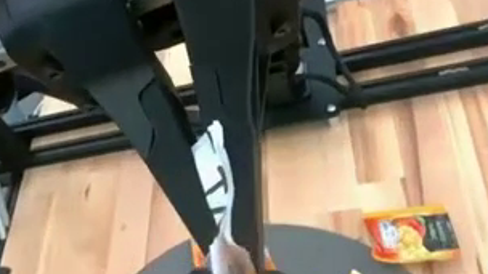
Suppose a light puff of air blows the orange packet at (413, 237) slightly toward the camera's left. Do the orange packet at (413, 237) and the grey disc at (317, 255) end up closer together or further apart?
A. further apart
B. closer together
B. closer together
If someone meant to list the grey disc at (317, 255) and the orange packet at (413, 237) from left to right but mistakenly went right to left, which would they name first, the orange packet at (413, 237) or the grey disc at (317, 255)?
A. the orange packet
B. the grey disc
A. the orange packet
